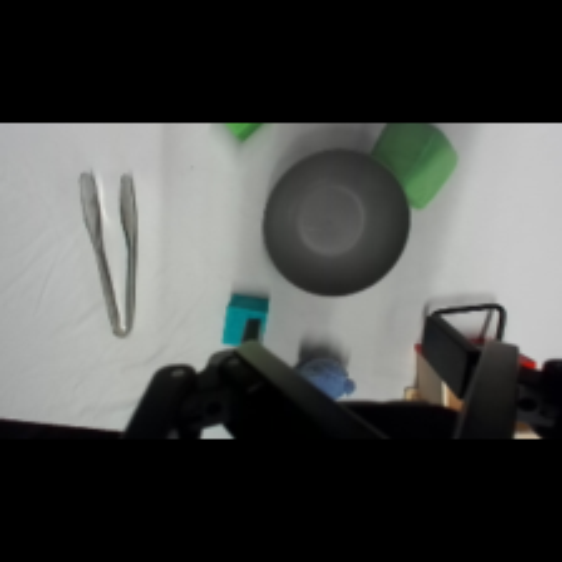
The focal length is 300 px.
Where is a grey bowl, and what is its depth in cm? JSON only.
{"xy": [337, 224], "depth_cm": 42.0}
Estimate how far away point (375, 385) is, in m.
0.494
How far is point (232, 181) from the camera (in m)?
0.410
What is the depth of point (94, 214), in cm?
42.0
